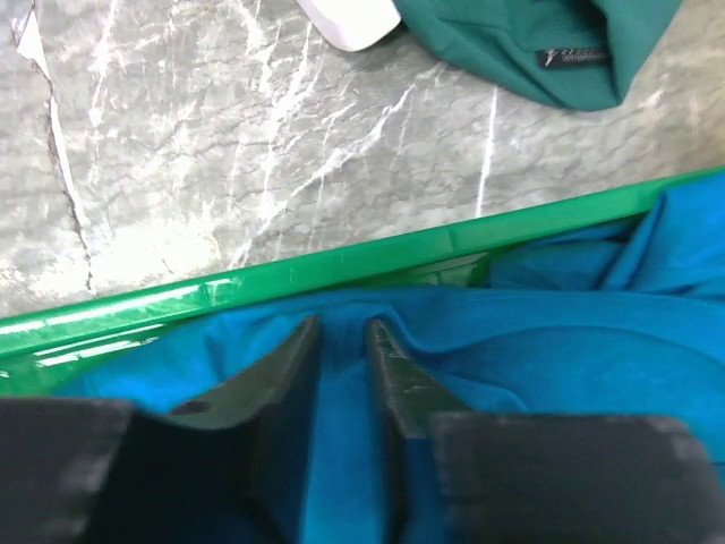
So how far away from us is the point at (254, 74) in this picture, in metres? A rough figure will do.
0.20
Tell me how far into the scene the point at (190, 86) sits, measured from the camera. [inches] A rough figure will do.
8
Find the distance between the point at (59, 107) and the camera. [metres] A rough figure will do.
0.19
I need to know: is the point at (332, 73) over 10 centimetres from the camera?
Yep
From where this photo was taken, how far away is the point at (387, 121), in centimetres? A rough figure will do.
22
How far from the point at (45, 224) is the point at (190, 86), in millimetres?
87
